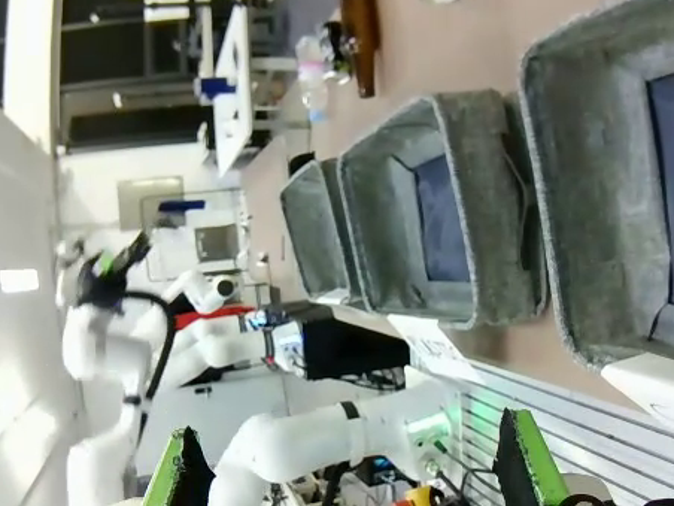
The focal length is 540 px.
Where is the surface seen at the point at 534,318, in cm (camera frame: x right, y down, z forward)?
(19.7, 6.3, 51.7)

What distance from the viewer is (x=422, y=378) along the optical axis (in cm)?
106.2

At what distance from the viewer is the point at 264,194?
249.1cm

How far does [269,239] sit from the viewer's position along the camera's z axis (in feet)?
8.092

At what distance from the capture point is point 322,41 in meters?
0.937

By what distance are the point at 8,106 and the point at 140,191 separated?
1753 mm

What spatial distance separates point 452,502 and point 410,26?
82.8cm

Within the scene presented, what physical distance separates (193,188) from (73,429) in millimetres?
2799

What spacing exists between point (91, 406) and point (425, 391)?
201.22 inches

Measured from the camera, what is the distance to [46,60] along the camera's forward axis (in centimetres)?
499.3

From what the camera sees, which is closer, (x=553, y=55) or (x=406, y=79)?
(x=553, y=55)

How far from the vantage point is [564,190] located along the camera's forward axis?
0.357 m

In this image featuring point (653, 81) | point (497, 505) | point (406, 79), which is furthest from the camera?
point (497, 505)

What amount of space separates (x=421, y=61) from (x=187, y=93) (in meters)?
5.452

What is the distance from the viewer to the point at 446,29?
61.4cm

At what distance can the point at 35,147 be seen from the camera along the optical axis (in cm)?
471.1

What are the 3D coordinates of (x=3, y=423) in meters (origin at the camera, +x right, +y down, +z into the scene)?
(-2.159, 1.050, 2.937)

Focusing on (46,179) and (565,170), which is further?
(46,179)

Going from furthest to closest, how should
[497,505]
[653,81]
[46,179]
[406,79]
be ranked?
[46,179] → [497,505] → [406,79] → [653,81]

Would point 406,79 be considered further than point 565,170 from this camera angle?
Yes

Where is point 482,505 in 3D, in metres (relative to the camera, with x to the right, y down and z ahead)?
(0.259, 0.440, 0.866)

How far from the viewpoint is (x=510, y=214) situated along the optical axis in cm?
47.6

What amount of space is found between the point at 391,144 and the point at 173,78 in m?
5.562
